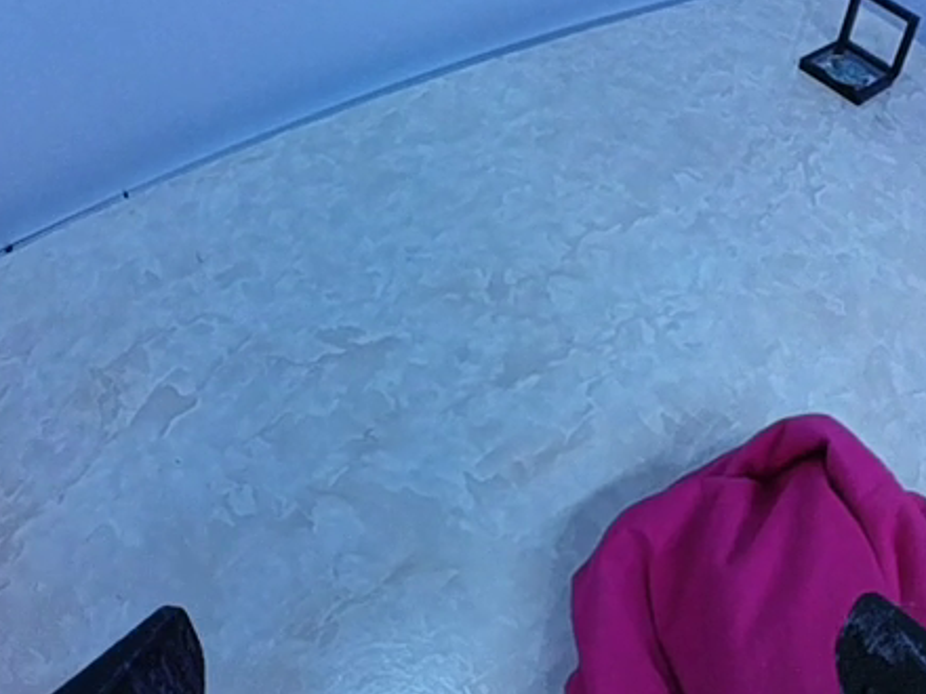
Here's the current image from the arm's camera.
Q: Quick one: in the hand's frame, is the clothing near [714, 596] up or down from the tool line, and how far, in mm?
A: Down 133 millimeters
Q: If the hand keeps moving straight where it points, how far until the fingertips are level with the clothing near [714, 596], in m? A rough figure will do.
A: Approximately 0.12 meters
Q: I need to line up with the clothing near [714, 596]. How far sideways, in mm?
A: Right 77 millimeters
